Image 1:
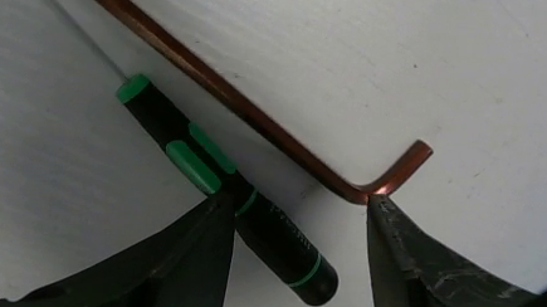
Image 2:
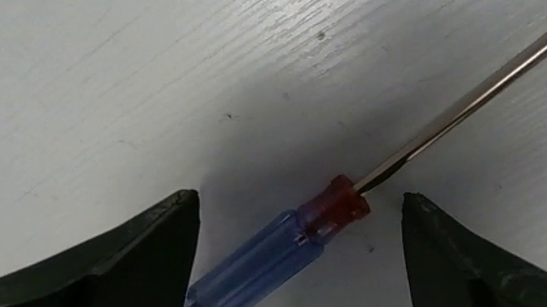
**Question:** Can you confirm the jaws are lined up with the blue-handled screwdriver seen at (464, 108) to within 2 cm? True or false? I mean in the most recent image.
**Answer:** false

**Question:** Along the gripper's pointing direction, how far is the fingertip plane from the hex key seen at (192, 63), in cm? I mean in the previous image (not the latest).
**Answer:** 2.6 cm ahead.

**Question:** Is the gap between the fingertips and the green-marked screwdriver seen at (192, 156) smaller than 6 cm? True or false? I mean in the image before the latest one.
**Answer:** true

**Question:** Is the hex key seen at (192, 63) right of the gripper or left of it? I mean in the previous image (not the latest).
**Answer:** Left, I think.

